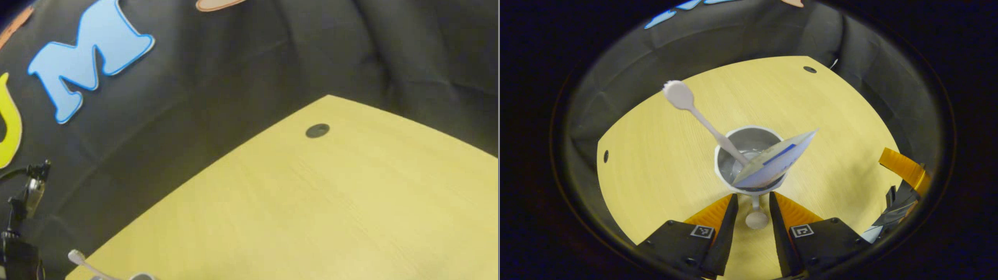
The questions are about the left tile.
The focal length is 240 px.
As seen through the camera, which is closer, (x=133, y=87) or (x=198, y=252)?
(x=198, y=252)

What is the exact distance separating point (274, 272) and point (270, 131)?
417 mm

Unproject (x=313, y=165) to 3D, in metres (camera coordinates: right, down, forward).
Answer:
(0.112, 0.049, 0.389)

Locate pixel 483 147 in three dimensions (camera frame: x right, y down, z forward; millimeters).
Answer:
(562, -28, 353)

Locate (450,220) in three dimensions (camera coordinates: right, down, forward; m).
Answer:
(0.227, 0.090, 0.174)

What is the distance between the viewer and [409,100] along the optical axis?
527 millimetres

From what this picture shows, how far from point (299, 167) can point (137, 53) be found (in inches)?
18.93

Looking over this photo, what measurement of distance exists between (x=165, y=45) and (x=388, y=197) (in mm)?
575

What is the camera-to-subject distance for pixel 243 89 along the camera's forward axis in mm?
596

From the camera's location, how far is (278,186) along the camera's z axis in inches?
15.17

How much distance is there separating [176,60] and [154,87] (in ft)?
0.286

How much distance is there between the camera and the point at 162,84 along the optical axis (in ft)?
1.737

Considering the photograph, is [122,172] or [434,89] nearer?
[434,89]

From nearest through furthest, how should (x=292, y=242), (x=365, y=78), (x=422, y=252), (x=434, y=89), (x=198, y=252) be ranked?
1. (x=422, y=252)
2. (x=292, y=242)
3. (x=198, y=252)
4. (x=434, y=89)
5. (x=365, y=78)

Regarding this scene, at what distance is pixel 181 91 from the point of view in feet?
1.801

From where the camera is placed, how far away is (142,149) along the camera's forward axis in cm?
56.3

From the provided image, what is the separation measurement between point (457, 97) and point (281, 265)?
0.577m

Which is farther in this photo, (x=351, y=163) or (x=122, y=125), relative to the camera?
(x=122, y=125)

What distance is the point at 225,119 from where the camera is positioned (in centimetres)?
60.5

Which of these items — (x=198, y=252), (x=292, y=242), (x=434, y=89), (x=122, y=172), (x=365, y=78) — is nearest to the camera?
(x=292, y=242)

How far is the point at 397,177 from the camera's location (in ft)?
0.893

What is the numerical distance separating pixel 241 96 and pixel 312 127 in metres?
0.210

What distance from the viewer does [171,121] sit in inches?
22.25
